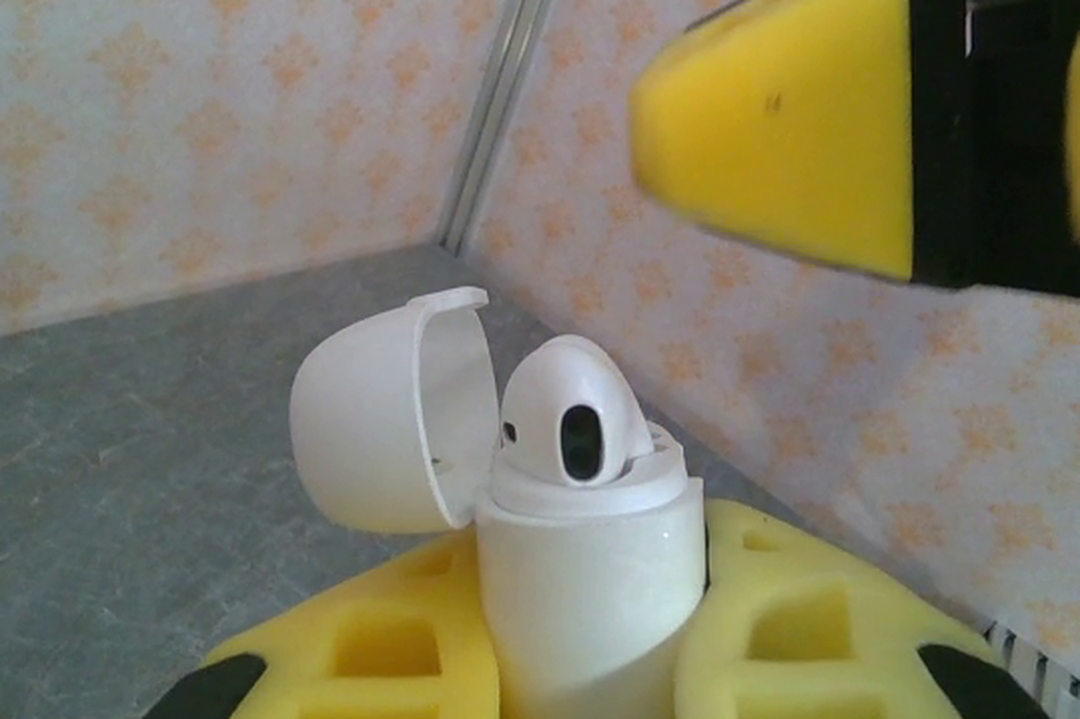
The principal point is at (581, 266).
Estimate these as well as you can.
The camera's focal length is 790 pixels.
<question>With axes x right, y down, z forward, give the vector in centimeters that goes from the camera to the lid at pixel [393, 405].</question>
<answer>[-1.5, 1.1, 6.4]</answer>
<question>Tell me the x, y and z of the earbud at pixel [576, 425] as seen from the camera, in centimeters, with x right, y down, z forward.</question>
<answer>[0.0, 1.4, 6.7]</answer>
